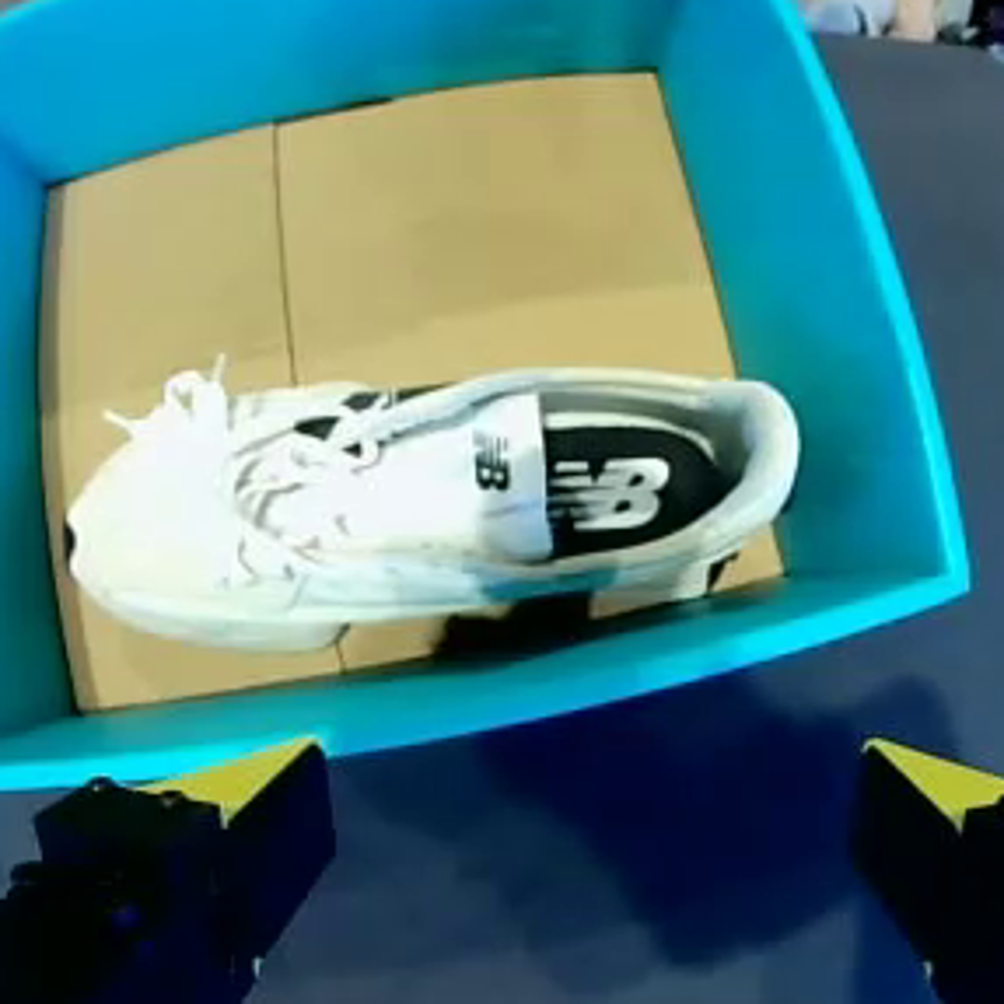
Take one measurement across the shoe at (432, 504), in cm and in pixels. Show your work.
Real size ≈ 7.8 cm
Edges: (432, 390), (432, 617)
Size in the image = 617 − 390 = 227 px
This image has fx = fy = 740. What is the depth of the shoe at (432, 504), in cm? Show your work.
Distance from the camera = focal length × real size / size in the image = 740 × 7.8 / 227 = 25.4 cm
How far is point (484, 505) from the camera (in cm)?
22.5
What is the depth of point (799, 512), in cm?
31.8
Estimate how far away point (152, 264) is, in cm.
31.3
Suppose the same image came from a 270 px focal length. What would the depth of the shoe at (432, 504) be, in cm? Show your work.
Distance from the camera = focal length × real size / size in the image = 270 × 7.8 / 227 = 9.3 cm
